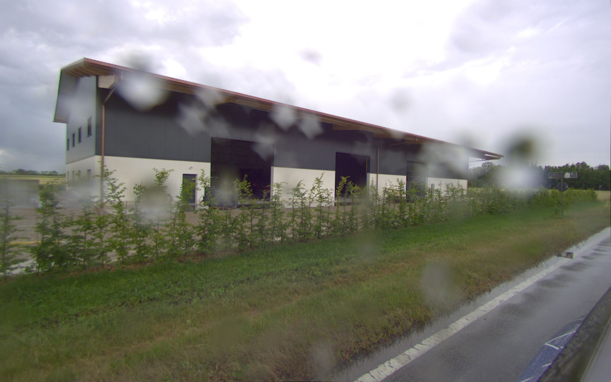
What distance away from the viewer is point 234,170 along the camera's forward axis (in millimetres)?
49963

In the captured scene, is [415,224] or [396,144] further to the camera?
[396,144]

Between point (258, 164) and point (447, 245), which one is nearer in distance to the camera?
point (447, 245)

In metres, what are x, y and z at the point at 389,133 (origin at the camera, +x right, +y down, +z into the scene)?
(9.97, -5.79, 35.57)

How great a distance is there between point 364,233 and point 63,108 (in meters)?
37.3

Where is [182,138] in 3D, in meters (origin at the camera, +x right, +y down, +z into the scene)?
(-8.58, -3.36, 22.87)

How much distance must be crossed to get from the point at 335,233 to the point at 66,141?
37.2m

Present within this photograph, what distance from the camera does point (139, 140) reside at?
21000mm

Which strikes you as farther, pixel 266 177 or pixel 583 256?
pixel 266 177

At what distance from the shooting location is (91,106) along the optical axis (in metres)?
20.8

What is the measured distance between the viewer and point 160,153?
21.9 m

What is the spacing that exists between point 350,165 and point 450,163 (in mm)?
21709

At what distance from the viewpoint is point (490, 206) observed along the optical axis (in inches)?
724

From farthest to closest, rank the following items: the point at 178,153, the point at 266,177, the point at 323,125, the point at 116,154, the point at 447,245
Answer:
1. the point at 266,177
2. the point at 323,125
3. the point at 178,153
4. the point at 116,154
5. the point at 447,245

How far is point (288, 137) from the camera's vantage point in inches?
1149

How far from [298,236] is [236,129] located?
18286 mm

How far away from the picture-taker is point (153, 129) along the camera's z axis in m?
21.5

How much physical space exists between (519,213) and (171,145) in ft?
76.5

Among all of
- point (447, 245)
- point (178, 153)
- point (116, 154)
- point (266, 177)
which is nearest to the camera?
point (447, 245)

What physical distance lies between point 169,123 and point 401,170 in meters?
29.6

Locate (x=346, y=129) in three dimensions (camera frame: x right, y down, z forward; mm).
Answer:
(4892, -6051, 34308)

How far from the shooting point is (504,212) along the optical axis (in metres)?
18.8

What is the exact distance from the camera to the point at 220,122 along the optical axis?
24727 mm
